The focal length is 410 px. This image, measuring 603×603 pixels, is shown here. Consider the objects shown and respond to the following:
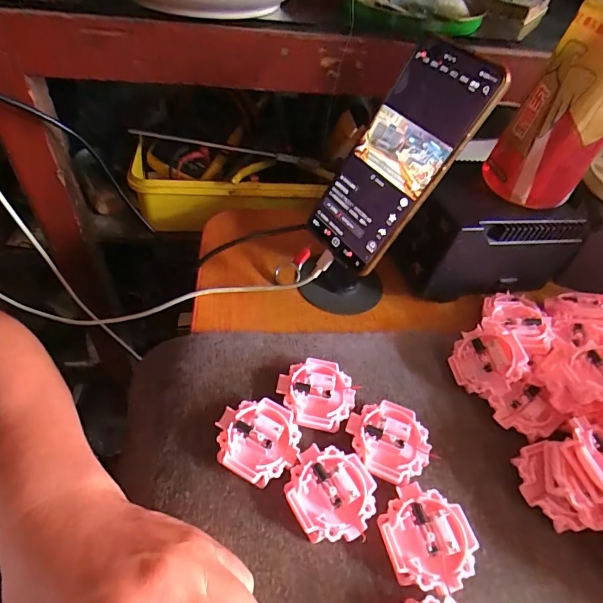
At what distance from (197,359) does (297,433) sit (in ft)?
0.31

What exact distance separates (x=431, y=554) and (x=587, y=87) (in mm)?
334

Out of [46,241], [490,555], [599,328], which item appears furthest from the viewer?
[46,241]

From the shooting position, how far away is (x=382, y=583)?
9.31 inches

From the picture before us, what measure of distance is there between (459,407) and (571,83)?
0.25 m

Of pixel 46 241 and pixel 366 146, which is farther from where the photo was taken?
pixel 46 241

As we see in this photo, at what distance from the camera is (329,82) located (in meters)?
0.37

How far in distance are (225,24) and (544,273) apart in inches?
14.48

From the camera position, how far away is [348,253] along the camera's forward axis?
1.096ft

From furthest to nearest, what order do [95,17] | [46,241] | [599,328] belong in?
[46,241] > [599,328] > [95,17]

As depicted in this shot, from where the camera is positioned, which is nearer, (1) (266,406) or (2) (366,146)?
(1) (266,406)

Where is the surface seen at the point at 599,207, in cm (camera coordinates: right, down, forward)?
(27.2, -8.6, 38.8)

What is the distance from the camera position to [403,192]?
0.30m

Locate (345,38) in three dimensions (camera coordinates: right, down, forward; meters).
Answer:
(0.038, -0.227, 0.354)

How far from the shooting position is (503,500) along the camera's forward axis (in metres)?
0.28

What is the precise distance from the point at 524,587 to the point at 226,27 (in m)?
0.45

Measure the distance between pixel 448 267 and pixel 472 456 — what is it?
15.5 centimetres

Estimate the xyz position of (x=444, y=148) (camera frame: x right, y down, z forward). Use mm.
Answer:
(97, -105, 284)

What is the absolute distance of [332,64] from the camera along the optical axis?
0.36 m

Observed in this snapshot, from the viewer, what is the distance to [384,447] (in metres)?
0.28

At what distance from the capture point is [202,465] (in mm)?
264

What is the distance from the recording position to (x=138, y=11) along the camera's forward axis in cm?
33.8

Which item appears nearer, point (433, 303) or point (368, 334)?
point (368, 334)
